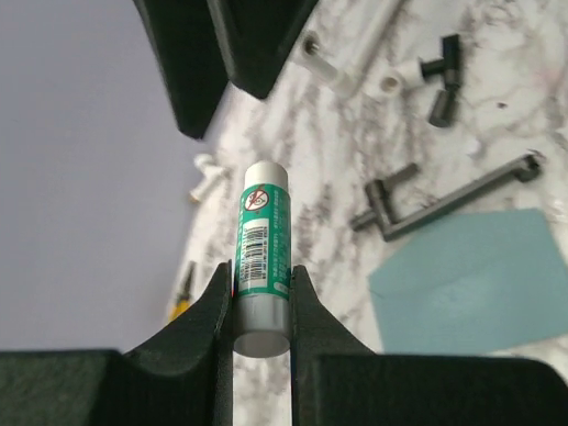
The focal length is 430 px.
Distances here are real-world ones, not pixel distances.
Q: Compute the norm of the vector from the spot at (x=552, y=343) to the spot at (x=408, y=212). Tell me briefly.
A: Estimated: 0.22m.
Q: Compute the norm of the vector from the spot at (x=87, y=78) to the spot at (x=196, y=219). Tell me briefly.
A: Estimated: 0.33m.
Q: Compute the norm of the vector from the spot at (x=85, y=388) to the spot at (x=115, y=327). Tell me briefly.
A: Estimated: 0.84m.
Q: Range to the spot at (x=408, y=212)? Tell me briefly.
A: About 0.56m from the camera.
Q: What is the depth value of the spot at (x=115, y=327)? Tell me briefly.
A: Maybe 0.79m.
